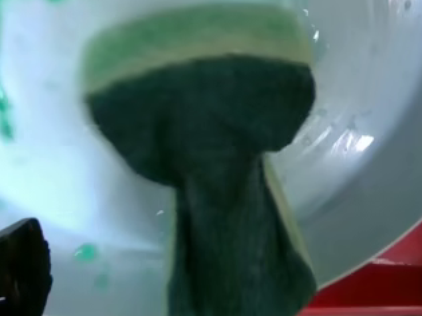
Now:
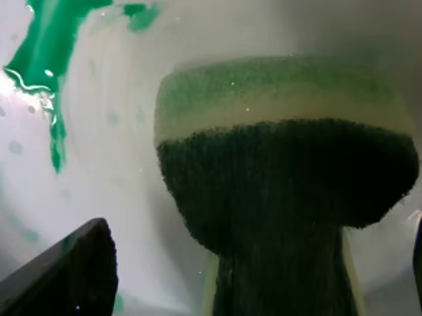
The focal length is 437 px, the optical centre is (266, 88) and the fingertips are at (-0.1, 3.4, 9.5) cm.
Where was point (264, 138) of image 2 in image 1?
[175, 77]
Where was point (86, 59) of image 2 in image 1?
[13, 34]
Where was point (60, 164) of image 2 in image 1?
[12, 133]
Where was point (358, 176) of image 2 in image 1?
[263, 102]
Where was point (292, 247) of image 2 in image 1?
[218, 173]
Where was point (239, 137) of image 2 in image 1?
[153, 79]
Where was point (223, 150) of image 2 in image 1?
[141, 93]
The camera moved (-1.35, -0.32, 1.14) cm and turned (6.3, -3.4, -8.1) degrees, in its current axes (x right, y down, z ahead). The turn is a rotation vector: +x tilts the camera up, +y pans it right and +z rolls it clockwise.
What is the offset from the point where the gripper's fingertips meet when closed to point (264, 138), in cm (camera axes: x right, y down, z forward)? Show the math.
Match in image 1: (175, 77)
Lens distortion: small
With the camera's turn undone = (175, 77) rotated by (-6.3, 3.4, 8.1) degrees = (201, 114)
Shift in x = 201 − 264 = -63 px
Pixels from centre = 201 − 266 = -65 px
Depth = (focal length × move right − pixels from centre × move ahead) ÷ shift = (437 × (-1.35) − (-65) × 1.14) ÷ (-63) = (-589.95 − (-74.1)) ÷ (-63) = -515.85 ÷ (-63) = 8.2 cm
Right of the camera = (x − centre x) × depth ÷ focal length = (264 − 266) × 8.2 ÷ 437 = 0.0 cm
Down from the camera = (y − centre y) × depth ÷ focal length = (138 − 88) × 8.2 ÷ 437 = 0.9 cm
From the fingertips = (right, down, depth) − fingertips = (0.0, 0.9, 8.2) − (-0.1, 3.4, 9.5) = (0.1, -2.5, -1.3) cm
Between the fingers? no
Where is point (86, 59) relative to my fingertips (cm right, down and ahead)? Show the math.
Match in image 1: (13, 34)
Lens distortion: small
With the camera's turn undone = (13, 34) rotated by (-6.3, 3.4, 8.1) degrees = (55, 51)
Shift in x = 55 − 86 = -31 px
Pixels from centre = 55 − 266 = -211 px
Depth = (focal length × move right − pixels from centre × move ahead) ÷ shift = (437 × (-1.35) − (-211) × 1.14) ÷ (-31) = (-589.95 − (-240.54)) ÷ (-31) = -349.41 ÷ (-31) = 11.3 cm
Right of the camera = (x − centre x) × depth ÷ focal length = (86 − 266) × 11.3 ÷ 437 = -4.7 cm
Down from the camera = (y − centre y) × depth ÷ focal length = (59 − 88) × 11.3 ÷ 437 = -0.7 cm
From the fingertips = (right, down, depth) − fingertips = (-4.7, -0.7, 11.3) − (-0.1, 3.4, 9.5) = (-4.6, -4.1, 1.8) cm
Between the fingers? no
